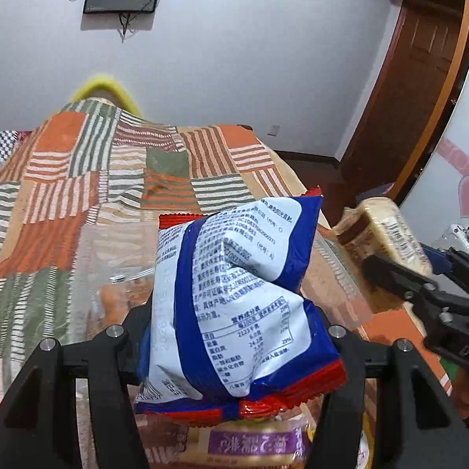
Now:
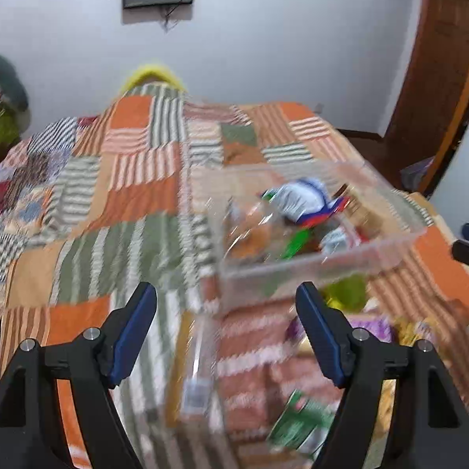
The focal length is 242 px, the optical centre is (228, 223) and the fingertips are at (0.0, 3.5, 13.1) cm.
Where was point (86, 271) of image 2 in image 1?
out of view
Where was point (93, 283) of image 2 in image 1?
out of view
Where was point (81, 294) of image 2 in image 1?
out of view
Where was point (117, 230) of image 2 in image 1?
[11, 284]
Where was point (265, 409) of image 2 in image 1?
out of view
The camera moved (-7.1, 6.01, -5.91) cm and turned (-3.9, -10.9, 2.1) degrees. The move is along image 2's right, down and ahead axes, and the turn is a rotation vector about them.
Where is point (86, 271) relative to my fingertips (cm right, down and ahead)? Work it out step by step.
Match in image 1: out of view, so can't triangulate
Estimated depth ≈ 27.2 cm
Right of the camera ≈ -18.5 cm
Down from the camera ≈ 6.3 cm
Offset = (right, down, depth) − fingertips = (-18.5, 6.3, 27.2) − (0.0, 3.5, 13.1) = (-18.5, 2.8, 14.1) cm
Would the fingertips close on that exact spot? no
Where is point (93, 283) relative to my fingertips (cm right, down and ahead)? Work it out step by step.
Match in image 1: out of view, so can't triangulate
Estimated depth ≈ 26.0 cm
Right of the camera ≈ -16.7 cm
Down from the camera ≈ 7.5 cm
Offset = (right, down, depth) − fingertips = (-16.7, 7.5, 26.0) − (0.0, 3.5, 13.1) = (-16.7, 4.0, 12.9) cm
Would the fingertips close on that exact spot? no
